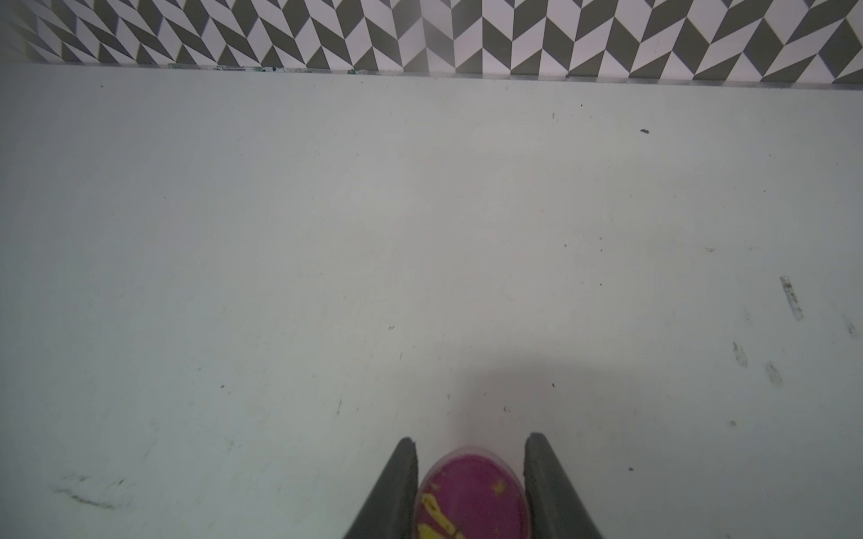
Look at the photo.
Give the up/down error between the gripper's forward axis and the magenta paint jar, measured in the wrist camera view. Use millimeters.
3 millimeters down

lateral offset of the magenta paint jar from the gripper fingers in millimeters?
4 millimeters to the right

